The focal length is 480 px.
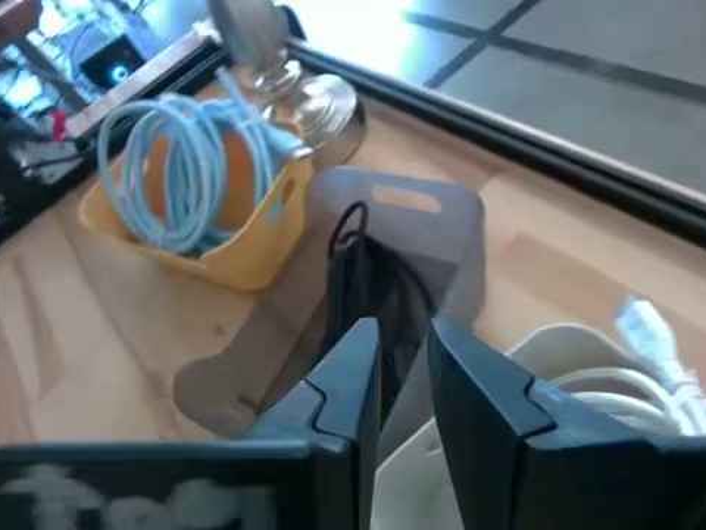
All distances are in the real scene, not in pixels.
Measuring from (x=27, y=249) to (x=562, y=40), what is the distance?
190.6 cm

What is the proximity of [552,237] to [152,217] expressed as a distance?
0.354m

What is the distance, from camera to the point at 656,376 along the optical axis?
0.211 meters

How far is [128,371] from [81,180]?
33.6cm

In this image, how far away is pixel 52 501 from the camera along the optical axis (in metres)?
0.037

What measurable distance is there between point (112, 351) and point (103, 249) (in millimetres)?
145

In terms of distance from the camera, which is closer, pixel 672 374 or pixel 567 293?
pixel 672 374

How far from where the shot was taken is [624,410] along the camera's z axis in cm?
21.7

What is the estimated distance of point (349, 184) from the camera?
35.9 centimetres

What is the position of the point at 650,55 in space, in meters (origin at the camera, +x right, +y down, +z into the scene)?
(1.038, -0.730, 1.617)

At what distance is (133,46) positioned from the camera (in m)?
2.312

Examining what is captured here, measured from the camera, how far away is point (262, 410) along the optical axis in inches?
13.88

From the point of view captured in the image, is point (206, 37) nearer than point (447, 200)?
No

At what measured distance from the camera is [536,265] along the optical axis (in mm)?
342

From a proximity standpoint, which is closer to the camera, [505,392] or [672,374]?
[505,392]

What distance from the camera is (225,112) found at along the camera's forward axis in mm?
393

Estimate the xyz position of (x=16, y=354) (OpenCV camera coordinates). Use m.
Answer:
(-0.333, 0.088, 0.483)

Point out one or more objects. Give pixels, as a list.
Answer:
- white plug [643, 320]
